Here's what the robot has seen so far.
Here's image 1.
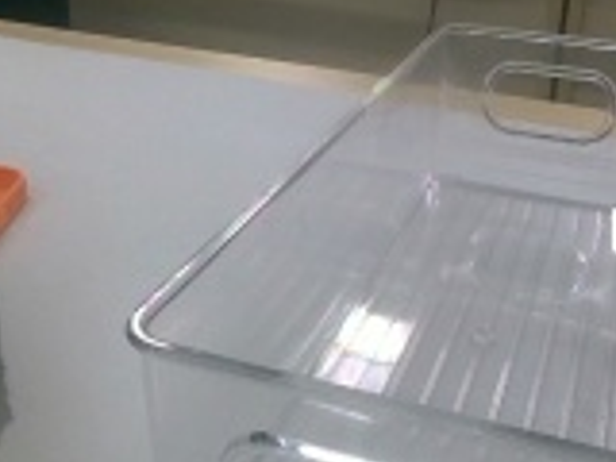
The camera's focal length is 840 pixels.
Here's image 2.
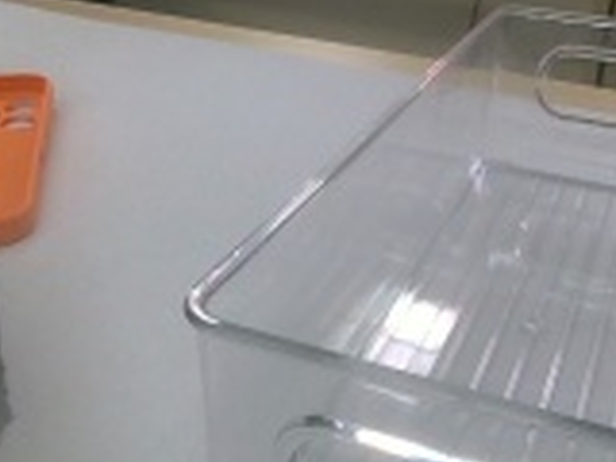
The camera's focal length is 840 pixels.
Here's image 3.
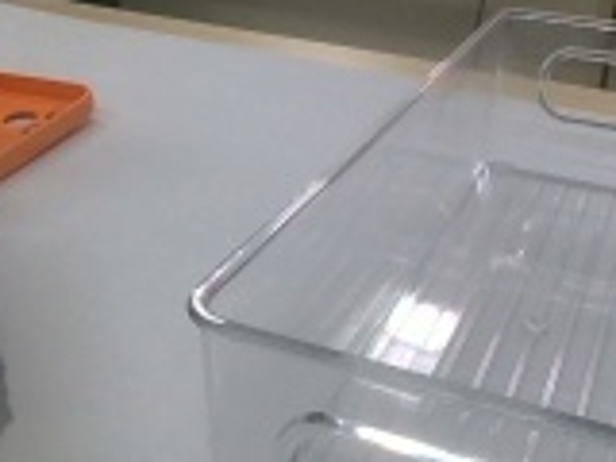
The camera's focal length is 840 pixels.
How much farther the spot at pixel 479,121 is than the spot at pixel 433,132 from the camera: 64 millimetres.
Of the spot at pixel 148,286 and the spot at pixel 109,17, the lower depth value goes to the spot at pixel 148,286.
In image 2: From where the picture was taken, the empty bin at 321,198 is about 206 millimetres away.
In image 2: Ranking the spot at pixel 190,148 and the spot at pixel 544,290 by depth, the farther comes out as the spot at pixel 190,148.
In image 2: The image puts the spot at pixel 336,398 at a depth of 148 millimetres.
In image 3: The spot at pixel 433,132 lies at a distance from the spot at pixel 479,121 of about 72 millimetres.
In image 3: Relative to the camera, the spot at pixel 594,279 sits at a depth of 300 millimetres.
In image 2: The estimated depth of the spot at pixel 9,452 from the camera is 225 millimetres.
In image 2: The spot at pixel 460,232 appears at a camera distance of 326 millimetres.
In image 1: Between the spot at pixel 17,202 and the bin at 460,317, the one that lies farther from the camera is the spot at pixel 17,202.
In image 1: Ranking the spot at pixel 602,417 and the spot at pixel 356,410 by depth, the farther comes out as the spot at pixel 602,417.
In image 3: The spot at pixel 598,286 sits 295 millimetres from the camera.
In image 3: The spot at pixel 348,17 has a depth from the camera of 1651 millimetres.
